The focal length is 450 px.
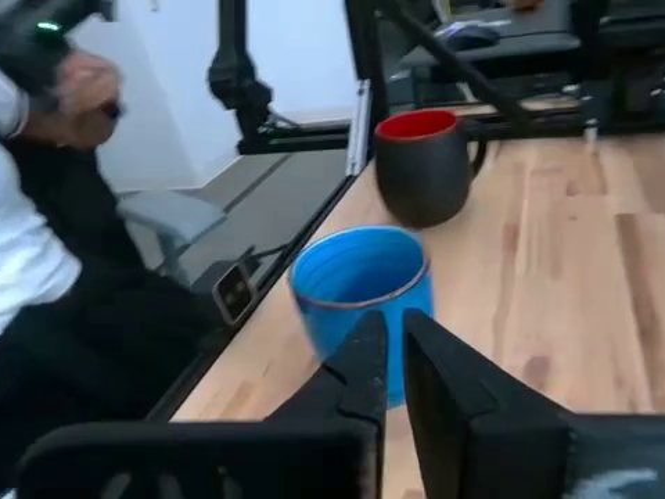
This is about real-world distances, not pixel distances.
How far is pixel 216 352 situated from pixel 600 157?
509 mm

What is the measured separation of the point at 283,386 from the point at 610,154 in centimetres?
49.4

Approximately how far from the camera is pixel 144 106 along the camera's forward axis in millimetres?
3043

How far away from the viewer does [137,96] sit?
9.871 ft

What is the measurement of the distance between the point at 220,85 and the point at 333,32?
2.54 m

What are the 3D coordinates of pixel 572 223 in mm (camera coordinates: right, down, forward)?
(242, -26, 442)

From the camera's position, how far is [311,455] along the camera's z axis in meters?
0.04

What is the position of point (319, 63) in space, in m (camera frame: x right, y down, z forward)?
(-0.088, -1.300, 3.142)

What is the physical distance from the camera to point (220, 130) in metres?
3.39

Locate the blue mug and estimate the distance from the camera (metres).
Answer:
(362, 283), 0.321 metres

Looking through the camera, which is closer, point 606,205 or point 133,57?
point 606,205

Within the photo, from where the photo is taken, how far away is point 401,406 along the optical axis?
304mm

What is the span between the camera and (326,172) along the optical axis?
69.9 cm

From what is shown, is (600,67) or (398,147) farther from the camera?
(600,67)

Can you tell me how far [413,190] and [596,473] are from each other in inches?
16.96

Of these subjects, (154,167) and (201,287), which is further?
(154,167)

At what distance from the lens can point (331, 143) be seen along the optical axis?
78.3cm

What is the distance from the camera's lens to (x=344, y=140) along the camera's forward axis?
768 mm
